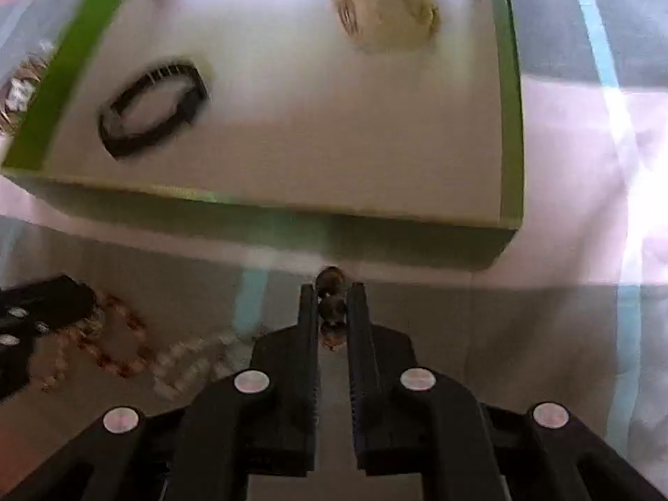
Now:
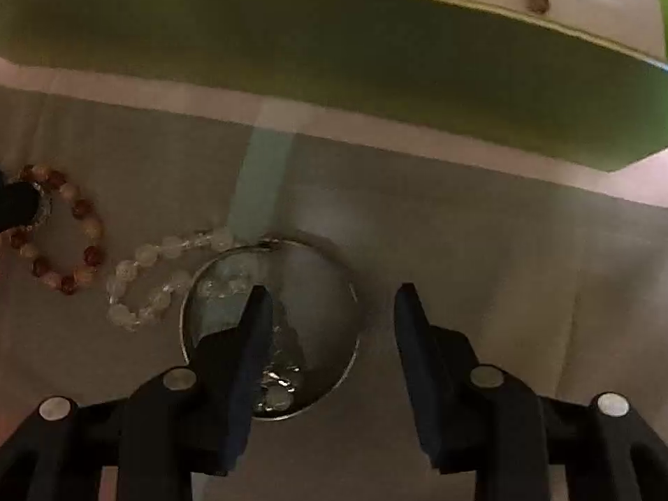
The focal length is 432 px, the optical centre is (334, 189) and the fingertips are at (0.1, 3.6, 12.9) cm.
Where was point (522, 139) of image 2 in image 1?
[413, 259]
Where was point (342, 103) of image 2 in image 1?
[299, 248]
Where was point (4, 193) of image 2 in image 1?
[60, 299]
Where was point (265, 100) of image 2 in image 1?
[249, 248]
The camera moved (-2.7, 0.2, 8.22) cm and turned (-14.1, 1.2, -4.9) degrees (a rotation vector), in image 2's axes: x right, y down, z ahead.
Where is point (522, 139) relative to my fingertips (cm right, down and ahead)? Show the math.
Match in image 1: (413, 259)
Lens distortion: too large to triangulate
Estimated depth ≈ 12.6 cm
Right of the camera ≈ 5.9 cm
Down from the camera ≈ -1.6 cm
Offset = (right, down, depth) - fingertips = (5.9, -1.6, 12.6) - (0.1, 3.6, 12.9) = (5.8, -5.2, -0.3) cm
If I closed now, would that point be between the fingertips? no
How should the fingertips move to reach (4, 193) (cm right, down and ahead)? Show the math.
Match in image 1: (60, 299)
Lens distortion: too large to triangulate
Estimated depth ≈ 13.2 cm
Right of the camera ≈ -12.9 cm
Down from the camera ≈ 0.1 cm
Offset = (right, down, depth) - fingertips = (-12.9, 0.1, 13.2) - (0.1, 3.6, 12.9) = (-13.0, -3.5, 0.3) cm
If I closed now, would that point be between the fingertips? no
